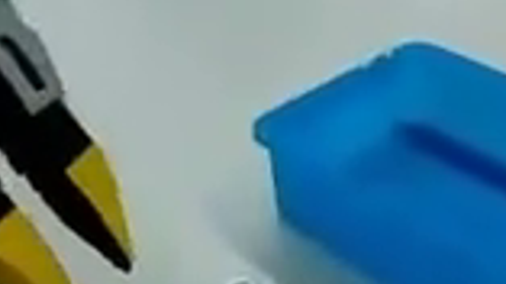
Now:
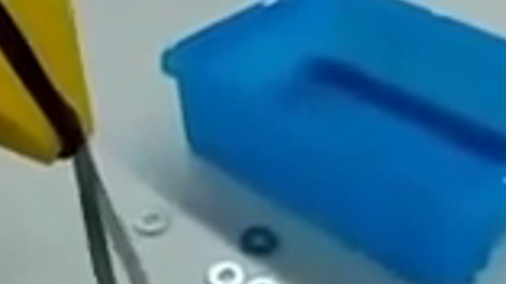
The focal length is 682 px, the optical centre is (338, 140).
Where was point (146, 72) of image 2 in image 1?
[240, 140]
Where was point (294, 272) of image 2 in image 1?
out of view
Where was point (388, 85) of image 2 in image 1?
[478, 152]
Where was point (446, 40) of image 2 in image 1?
out of view
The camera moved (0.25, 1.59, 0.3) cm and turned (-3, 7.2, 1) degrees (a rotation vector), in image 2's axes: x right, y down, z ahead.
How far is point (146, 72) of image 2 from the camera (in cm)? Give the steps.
Same point in image 1: (240, 140)
Lens distortion: too large to triangulate
Depth by eye ≈ 39.0 cm
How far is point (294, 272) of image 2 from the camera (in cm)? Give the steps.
Same point in image 1: out of view, so can't triangulate
Depth by eye ≈ 27.1 cm
